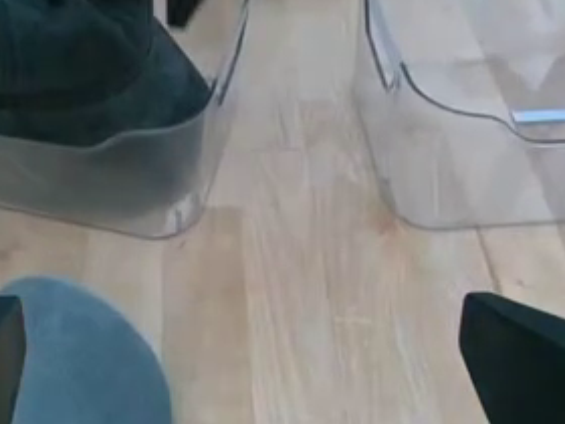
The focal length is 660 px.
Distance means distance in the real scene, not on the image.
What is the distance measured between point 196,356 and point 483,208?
0.625ft

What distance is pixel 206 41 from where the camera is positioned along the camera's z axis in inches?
19.77

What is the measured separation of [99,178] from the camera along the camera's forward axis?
34.6cm

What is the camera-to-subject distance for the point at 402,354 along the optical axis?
36.0 centimetres

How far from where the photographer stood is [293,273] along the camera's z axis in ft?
1.259

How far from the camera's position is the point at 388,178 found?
41.1cm

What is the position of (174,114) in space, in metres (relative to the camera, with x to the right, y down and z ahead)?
(-0.056, -0.050, 0.332)

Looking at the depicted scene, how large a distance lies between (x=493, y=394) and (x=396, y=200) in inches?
12.22

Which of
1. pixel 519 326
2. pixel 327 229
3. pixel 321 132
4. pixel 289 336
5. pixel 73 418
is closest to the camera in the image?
pixel 519 326

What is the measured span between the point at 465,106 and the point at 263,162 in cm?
14.9

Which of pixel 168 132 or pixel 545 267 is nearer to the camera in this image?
pixel 168 132

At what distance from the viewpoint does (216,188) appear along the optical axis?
0.417m

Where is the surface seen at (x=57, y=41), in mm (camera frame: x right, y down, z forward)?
(-103, -79, 287)

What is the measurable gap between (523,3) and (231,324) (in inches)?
14.43

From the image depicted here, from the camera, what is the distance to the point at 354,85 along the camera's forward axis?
477mm

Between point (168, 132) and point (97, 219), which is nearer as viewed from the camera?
point (168, 132)

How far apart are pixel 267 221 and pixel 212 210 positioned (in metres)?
0.034

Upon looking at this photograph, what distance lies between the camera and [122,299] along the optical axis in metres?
0.364

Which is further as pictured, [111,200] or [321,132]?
[321,132]

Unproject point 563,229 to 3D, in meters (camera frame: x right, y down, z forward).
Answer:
(0.163, 0.010, 0.416)

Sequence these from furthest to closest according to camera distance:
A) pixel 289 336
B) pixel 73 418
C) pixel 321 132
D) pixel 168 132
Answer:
pixel 321 132, pixel 289 336, pixel 168 132, pixel 73 418

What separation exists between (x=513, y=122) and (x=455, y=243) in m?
0.115

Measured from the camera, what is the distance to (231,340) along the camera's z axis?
35.6 cm
